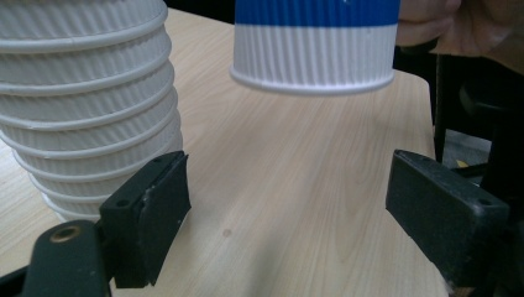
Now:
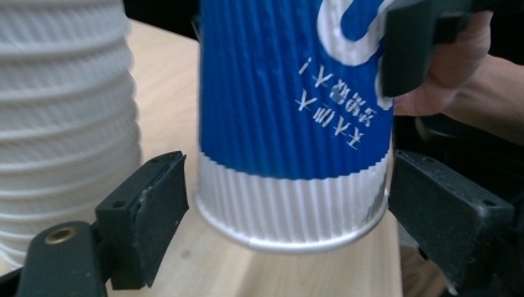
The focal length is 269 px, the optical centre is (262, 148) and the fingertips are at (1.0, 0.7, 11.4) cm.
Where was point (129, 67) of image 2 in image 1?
[168, 52]
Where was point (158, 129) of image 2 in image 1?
[194, 112]
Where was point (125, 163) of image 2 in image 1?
[167, 146]
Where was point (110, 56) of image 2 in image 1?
[151, 42]
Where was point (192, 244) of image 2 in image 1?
[232, 222]
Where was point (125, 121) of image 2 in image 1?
[166, 105]
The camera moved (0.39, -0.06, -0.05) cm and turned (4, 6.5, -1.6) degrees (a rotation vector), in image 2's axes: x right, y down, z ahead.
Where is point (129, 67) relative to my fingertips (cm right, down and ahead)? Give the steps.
In image 1: (168, 52)
Lens distortion: small
With the camera's turn undone = (168, 52) rotated by (-4, -6.5, 1.6) degrees = (137, 66)
Shift in x = 137 - 129 = 8 px, too small to triangulate
Depth by eye ≈ 11.9 cm
Right of the camera = (x - centre x) × depth / focal length = (129 - 262) × 11.9 / 269 = -5.9 cm
Down from the camera = (y - centre y) × depth / focal length = (67 - 148) × 11.9 / 269 = -3.6 cm
Offset = (right, down, depth) - fingertips = (-5.9, -3.6, 11.9) - (1.0, 0.7, 11.4) = (-6.9, -4.3, 0.5) cm
Between the fingers? no
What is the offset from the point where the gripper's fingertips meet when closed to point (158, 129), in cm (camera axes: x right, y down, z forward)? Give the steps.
In image 1: (194, 112)
Lens distortion: small
With the camera's turn undone = (194, 112) rotated by (-4, -6.5, 1.6) degrees = (162, 128)
Shift in x = 162 - 158 = 4 px, too small to triangulate
Depth by eye ≈ 28.7 cm
Right of the camera = (x - centre x) × depth / focal length = (158 - 262) × 28.7 / 269 = -11.1 cm
Down from the camera = (y - centre y) × depth / focal length = (129 - 148) × 28.7 / 269 = -2.0 cm
Offset = (right, down, depth) - fingertips = (-11.1, -2.0, 28.7) - (1.0, 0.7, 11.4) = (-12.1, -2.7, 17.3) cm
Between the fingers? no
